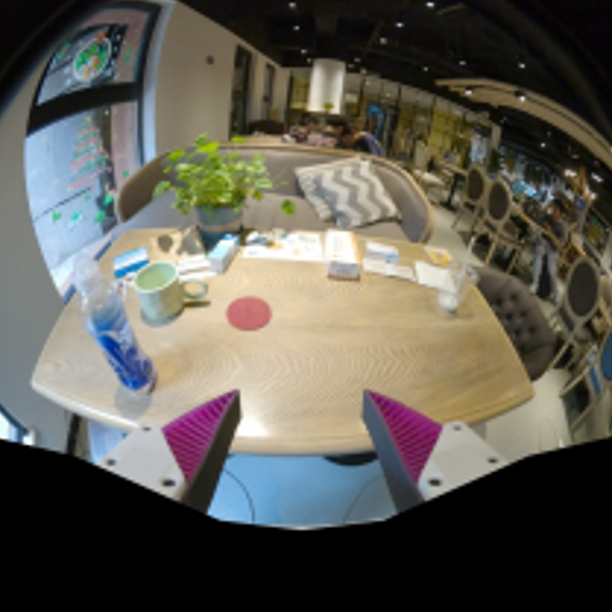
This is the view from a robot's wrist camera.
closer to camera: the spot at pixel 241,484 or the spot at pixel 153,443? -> the spot at pixel 153,443
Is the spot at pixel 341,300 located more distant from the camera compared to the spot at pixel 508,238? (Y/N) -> N
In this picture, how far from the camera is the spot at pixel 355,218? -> approximately 131.1 cm
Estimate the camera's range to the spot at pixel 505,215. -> approximately 187.4 cm
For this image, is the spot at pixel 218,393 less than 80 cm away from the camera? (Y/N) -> Y
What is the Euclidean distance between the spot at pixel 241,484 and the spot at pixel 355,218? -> approximately 139.3 cm
